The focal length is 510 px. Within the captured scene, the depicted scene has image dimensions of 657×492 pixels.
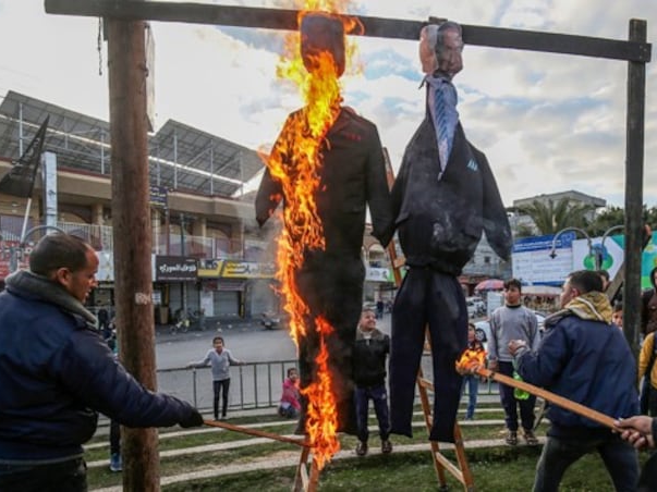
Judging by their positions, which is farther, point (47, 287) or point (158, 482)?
point (158, 482)

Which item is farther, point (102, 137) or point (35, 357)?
point (102, 137)

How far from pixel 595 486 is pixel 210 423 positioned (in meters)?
4.11

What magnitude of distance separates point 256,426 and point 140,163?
685cm

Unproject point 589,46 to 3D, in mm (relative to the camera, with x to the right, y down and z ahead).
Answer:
(1746, -1335, 3290)

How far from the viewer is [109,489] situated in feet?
18.4

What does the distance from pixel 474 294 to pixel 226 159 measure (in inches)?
1570

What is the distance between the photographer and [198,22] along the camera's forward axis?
298 cm

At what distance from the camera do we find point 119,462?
647 cm

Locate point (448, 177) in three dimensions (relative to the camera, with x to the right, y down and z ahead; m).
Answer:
(0.65, -0.37, 2.73)

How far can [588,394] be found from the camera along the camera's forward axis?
128 inches

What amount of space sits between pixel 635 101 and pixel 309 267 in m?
2.57

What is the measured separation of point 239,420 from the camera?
368 inches

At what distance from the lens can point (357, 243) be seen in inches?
110

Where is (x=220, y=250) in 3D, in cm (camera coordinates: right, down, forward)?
(-649, 30, 3124)

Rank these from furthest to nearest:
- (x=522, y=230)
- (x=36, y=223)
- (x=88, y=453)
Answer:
(x=522, y=230) > (x=36, y=223) > (x=88, y=453)

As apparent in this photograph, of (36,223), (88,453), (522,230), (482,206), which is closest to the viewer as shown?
(482,206)

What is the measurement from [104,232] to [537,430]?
25743 millimetres

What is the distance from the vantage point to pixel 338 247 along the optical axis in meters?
2.71

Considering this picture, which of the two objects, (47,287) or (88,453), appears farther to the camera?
(88,453)

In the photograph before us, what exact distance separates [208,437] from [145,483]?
5602mm

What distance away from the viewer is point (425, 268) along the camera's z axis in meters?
2.75

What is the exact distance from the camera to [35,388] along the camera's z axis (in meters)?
2.38
